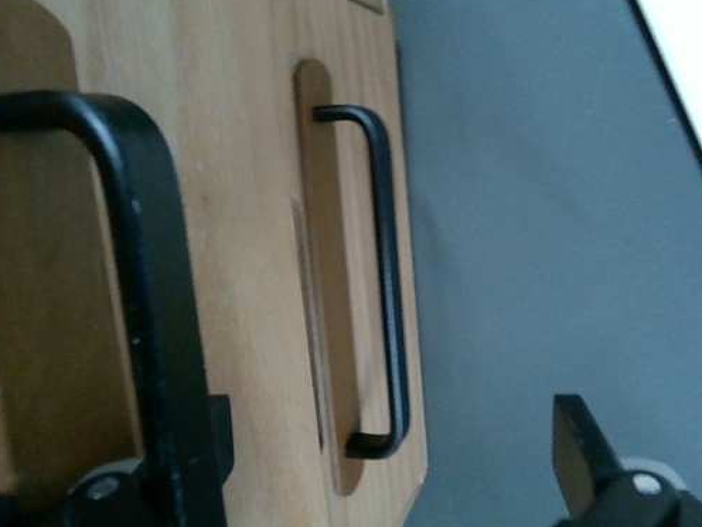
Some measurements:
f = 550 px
the handle at (372, 446) position wrt fingertips: left 1.4 centimetres, down 7.2 centimetres and forward 10.2 centimetres
